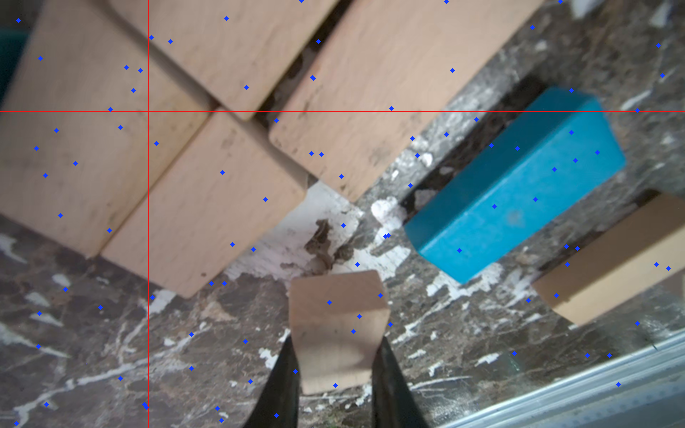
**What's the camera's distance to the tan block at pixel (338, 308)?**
about 2.8 inches

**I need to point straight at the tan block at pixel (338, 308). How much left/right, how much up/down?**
right 0.0 inches, up 1.2 inches

